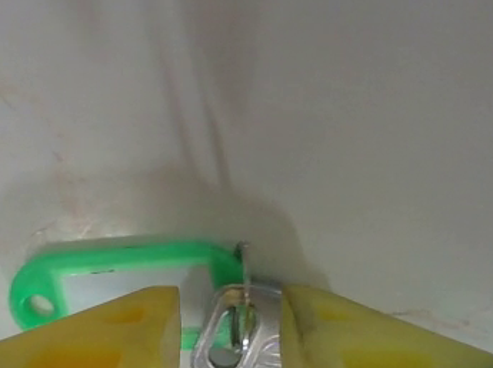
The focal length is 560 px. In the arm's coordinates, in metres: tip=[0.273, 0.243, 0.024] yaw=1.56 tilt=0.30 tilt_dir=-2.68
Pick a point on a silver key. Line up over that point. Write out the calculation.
Silver key: pixel (250, 354)
Spot straight below the gripper: (238, 285)
Offset right in the image ≈ 0.003 m
Offset up in the image ≈ -0.016 m
Image right, in the arm's axes = (cos(yaw), sin(yaw)) = (cos(1.56), sin(1.56)) = (0.011, 1.000)
Image up, in the arm's axes = (-sin(yaw), cos(yaw)) = (-1.000, 0.011)
Move = offset right · image right + offset up · image up = 0.003 · (0.011, 1.000) + (-0.016) · (-1.000, 0.011) = (0.016, 0.003) m
Goal = tip + move = (0.273, 0.243) + (0.016, 0.003) = (0.289, 0.246) m
Distance to move = √(0.016² + 0.003²) = 0.016 m
Lined up to begin with (within 0.02 m)? 0.016 < 0.02, so yes
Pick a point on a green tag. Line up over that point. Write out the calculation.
Green tag: pixel (133, 264)
Spot straight below the gripper: (238, 285)
Offset right in the image ≈ -0.019 m
Offset up in the image ≈ 0.003 m
Image right, in the arm's axes = (cos(yaw), sin(yaw)) = (cos(1.56), sin(1.56)) = (0.011, 1.000)
Image up, in the arm's axes = (-sin(yaw), cos(yaw)) = (-1.000, 0.011)
Move = offset right · image right + offset up · image up = -0.019 · (0.011, 1.000) + 0.003 · (-1.000, 0.011) = (-0.003, -0.019) m
Goal = tip + move = (0.273, 0.243) + (-0.003, -0.019) = (0.270, 0.224) m
Distance to move = √((-0.003)² + (-0.019)²) = 0.019 m
Lined up to begin with (within 0.02 m)? 0.019 < 0.02, so yes
